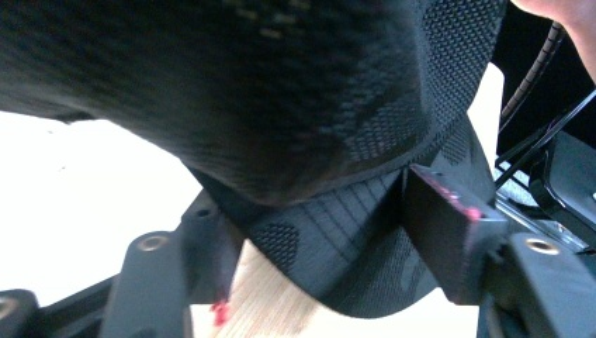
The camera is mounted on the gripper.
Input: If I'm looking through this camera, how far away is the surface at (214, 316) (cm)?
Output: 14.8 centimetres
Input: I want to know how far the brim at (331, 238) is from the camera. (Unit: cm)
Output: 10.7 centimetres
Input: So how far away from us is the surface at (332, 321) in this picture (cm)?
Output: 16.4 centimetres
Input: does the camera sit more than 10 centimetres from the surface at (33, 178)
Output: yes
